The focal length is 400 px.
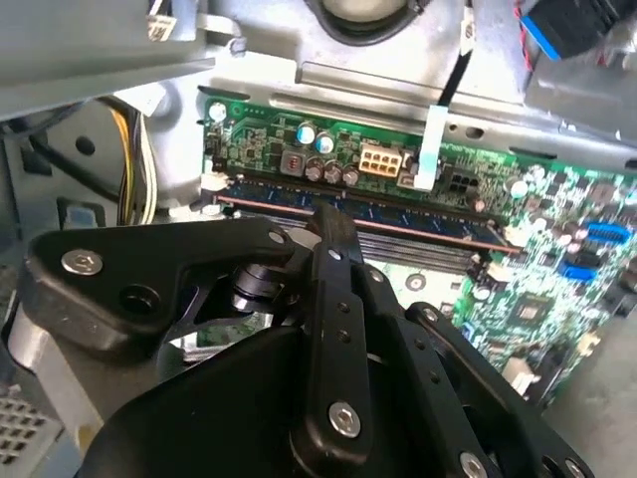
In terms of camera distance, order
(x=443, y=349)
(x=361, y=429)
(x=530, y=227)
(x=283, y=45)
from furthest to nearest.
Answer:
(x=530, y=227), (x=283, y=45), (x=443, y=349), (x=361, y=429)

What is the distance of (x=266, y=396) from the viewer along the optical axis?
6.8 cm

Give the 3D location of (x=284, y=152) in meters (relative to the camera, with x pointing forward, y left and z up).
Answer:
(0.186, 0.016, 0.040)

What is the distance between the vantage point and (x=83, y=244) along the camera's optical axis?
74 mm

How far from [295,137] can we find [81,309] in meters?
0.142

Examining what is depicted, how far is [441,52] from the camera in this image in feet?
0.602

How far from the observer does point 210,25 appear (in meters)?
0.161

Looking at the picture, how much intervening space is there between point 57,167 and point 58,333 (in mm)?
184

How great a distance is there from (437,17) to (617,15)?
0.075 metres

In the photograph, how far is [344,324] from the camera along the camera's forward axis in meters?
0.085

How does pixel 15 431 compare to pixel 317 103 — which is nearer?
pixel 15 431

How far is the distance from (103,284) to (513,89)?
197mm

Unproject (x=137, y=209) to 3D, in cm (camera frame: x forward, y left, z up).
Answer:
(20.6, 9.5, 1.5)

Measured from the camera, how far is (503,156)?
0.191 metres

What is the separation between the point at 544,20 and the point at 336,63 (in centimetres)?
8.7

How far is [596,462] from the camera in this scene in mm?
228

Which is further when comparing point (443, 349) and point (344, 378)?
point (443, 349)

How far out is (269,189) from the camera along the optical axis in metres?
0.193

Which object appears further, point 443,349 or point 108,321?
point 443,349

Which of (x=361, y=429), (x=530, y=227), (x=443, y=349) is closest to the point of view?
(x=361, y=429)

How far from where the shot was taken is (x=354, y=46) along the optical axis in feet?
0.587

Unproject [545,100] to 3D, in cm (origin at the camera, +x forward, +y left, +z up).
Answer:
(17.0, -10.0, 6.0)

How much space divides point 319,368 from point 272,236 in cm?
5.3
